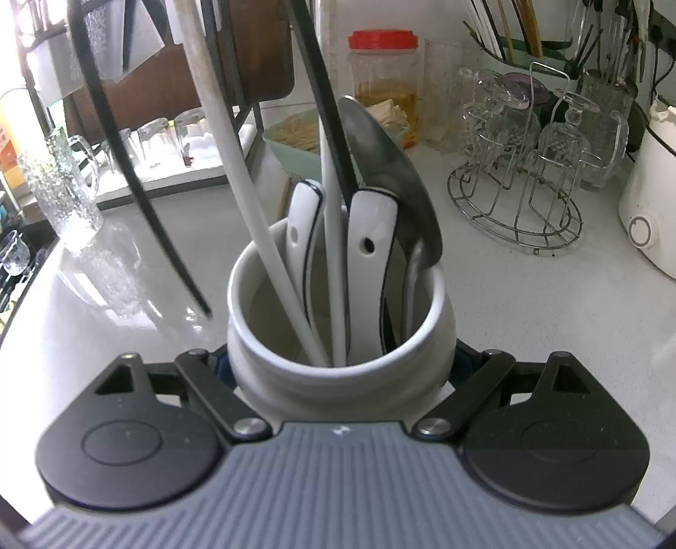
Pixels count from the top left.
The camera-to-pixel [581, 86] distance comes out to 29.6 cm.
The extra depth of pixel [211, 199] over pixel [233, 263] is 7.6 cm.
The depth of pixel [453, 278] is 25.3 cm.
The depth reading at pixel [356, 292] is 9.6 cm.
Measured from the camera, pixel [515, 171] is 34.7 cm away.
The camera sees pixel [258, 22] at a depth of 30.9 cm.
